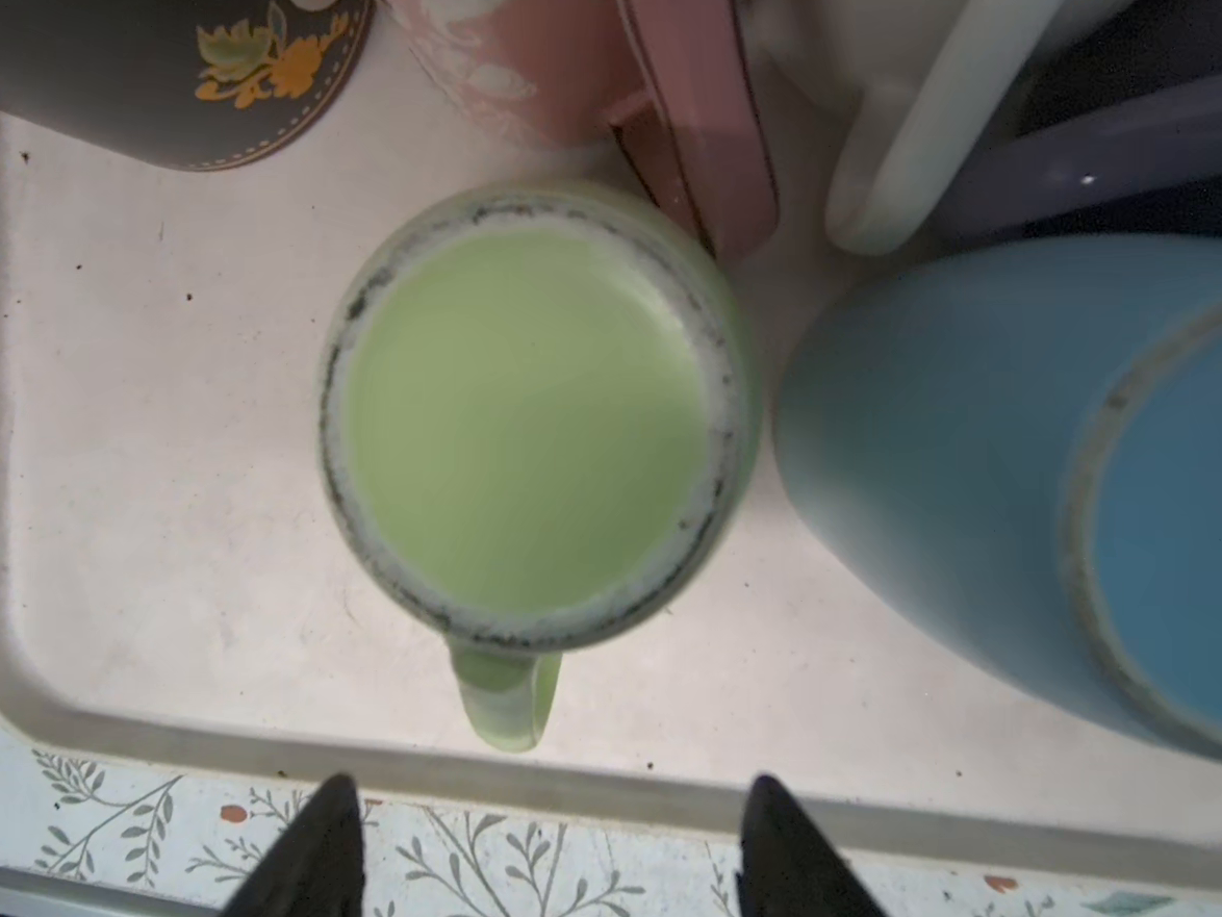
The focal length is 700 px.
Operator: If this photo were flipped top to bottom, which half would the blue mug at pixel (1189, 470) appear in, right or left?
Robot: right
Operator: Suppose the camera faces due south. Is the green mug at pixel (543, 384) on the east or west side of the blue mug at pixel (1189, 470)?
Robot: east
